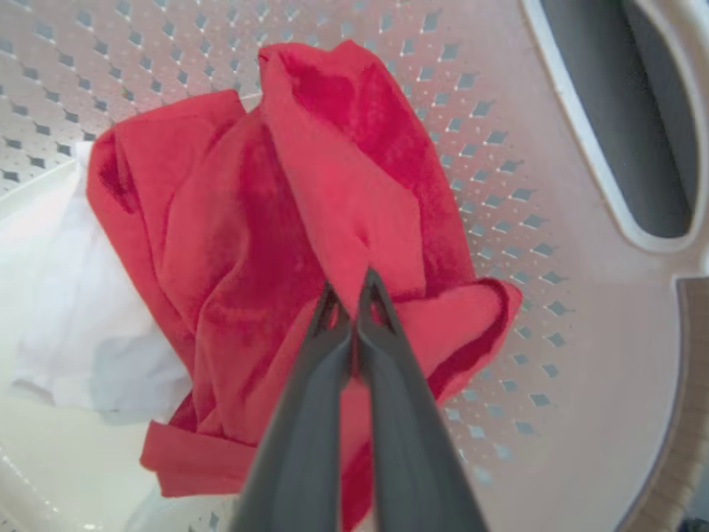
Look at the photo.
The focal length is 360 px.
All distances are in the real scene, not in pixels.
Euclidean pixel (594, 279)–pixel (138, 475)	0.232 metres
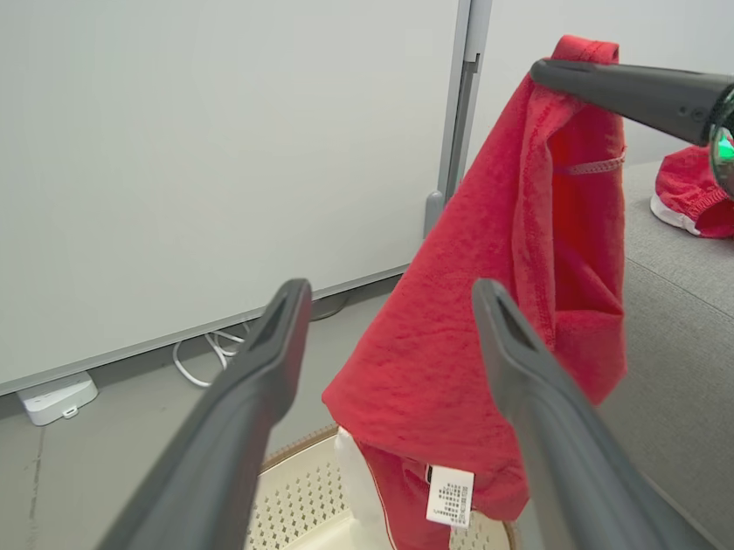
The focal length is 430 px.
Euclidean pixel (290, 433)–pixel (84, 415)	0.329 metres
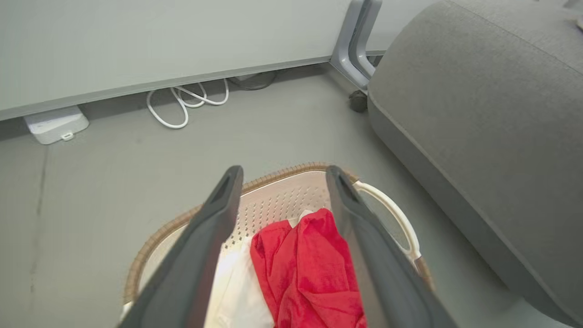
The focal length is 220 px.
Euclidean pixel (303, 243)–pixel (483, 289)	0.377 metres
